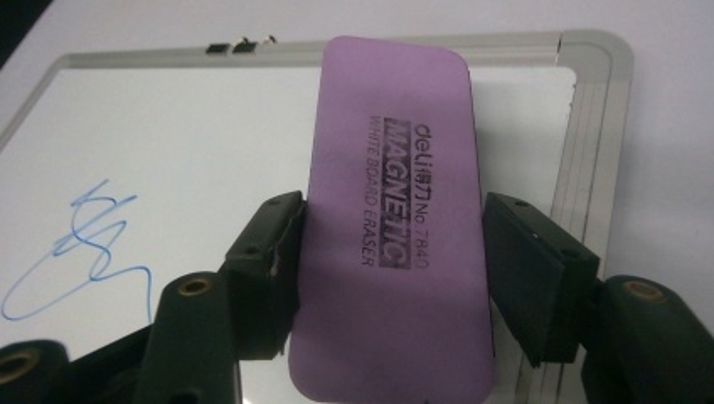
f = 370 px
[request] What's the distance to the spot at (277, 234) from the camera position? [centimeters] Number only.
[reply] 7.7
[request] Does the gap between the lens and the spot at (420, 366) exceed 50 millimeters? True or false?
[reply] True.
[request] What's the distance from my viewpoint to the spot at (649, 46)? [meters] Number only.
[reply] 0.145
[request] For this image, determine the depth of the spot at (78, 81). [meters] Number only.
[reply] 0.312
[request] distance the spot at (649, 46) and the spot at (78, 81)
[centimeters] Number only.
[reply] 39.5
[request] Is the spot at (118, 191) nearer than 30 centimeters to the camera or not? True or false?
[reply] True.
